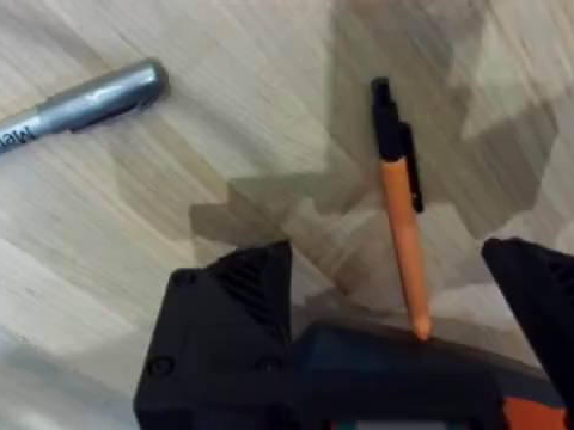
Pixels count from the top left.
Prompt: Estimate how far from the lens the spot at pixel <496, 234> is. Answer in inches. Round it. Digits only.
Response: 8

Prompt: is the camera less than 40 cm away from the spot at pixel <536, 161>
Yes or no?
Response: Yes.

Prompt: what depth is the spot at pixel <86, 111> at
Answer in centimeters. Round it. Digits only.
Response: 16

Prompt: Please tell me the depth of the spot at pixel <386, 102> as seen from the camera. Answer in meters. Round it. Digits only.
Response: 0.17

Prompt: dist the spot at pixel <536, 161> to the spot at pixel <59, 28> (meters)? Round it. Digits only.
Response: 0.20

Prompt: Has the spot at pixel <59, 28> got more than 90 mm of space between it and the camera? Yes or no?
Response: Yes.

